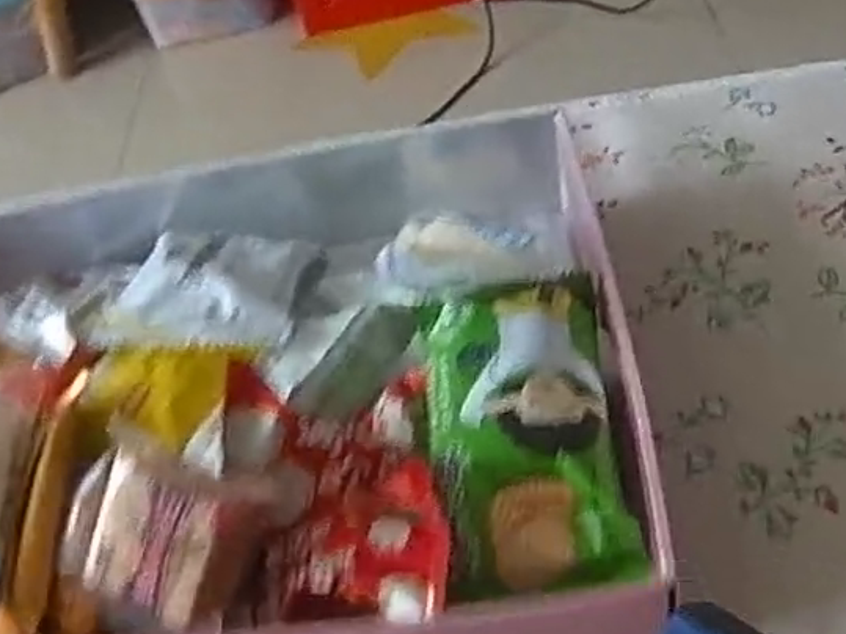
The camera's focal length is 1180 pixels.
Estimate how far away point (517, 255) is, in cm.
32.2
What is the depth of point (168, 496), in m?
0.291
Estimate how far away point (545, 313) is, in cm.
32.9
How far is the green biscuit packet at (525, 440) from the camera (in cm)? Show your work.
Actual size: about 4.8 cm
Edge pixels: (431, 456), (609, 427)
Apparent size = sqrt((609 - 431)^2 + (456 - 427)^2) = 180 px
Depth = focal length * actual size / apparent size = 1180 * 4.8 / 180 = 31.5 cm
